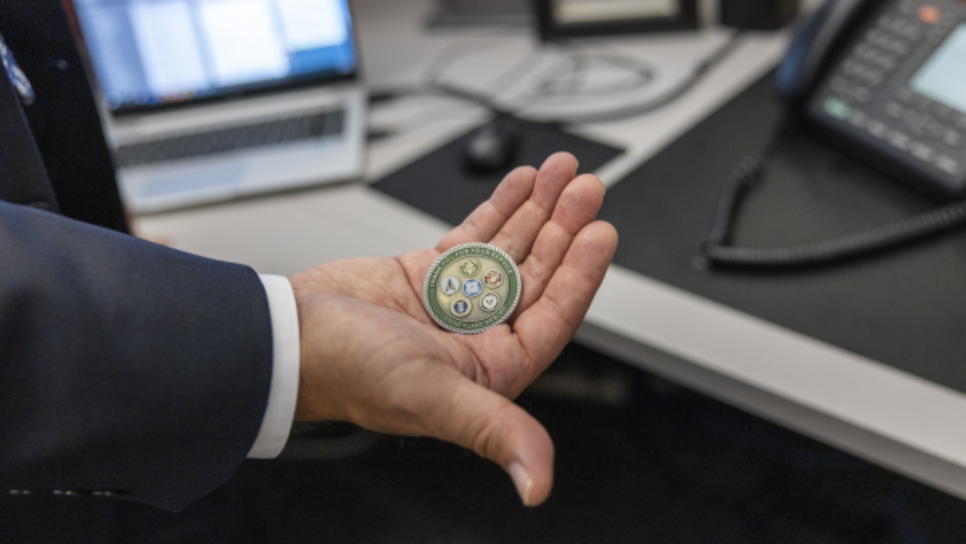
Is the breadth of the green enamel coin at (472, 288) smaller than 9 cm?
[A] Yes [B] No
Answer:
[A] Yes
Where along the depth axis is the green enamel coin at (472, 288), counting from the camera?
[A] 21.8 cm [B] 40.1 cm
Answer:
[B] 40.1 cm
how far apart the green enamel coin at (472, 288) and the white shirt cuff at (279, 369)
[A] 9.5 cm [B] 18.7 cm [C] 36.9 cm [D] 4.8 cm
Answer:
[A] 9.5 cm
